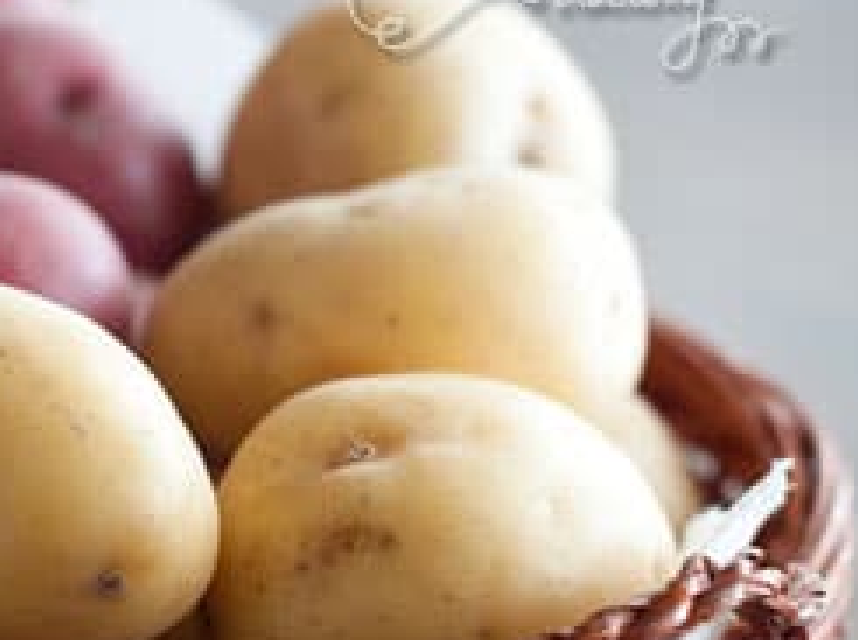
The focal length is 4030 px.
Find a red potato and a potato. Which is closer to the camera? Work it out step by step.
Red potato: at (33, 120), depth ~ 69.5 cm
Potato: at (400, 295), depth ~ 59.5 cm
Compare the depths: 59.5 < 69.5
Closer: potato
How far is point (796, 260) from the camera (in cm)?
78.7
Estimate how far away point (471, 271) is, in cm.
59.4
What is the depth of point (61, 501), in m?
0.539
